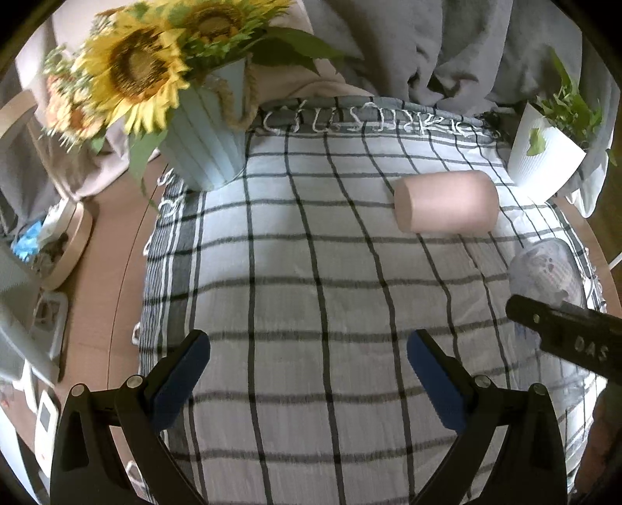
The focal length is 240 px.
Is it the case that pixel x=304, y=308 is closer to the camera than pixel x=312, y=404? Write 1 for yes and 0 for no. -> 0
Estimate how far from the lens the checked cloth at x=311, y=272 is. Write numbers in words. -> Twenty-two centimetres
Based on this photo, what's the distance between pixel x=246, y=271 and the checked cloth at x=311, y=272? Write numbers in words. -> Six centimetres
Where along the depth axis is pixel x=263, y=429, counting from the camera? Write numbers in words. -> Fifteen centimetres
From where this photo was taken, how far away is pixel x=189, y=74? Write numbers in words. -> Fourteen centimetres
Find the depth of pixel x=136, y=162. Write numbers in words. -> Sixteen centimetres
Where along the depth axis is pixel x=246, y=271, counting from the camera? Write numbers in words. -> Twenty-three centimetres
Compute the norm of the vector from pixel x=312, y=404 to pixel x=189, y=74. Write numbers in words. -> Thirty centimetres
